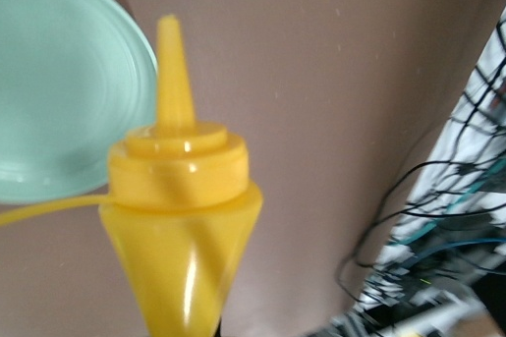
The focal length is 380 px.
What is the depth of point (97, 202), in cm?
39.5
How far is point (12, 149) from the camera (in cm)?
31.5
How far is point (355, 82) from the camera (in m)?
0.402
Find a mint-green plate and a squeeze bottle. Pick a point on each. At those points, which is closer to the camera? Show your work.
Mint-green plate: pixel (31, 70), depth: about 27.5 cm
Squeeze bottle: pixel (180, 216), depth: about 10.2 cm
Depths: 10.2 < 27.5
Closer: squeeze bottle
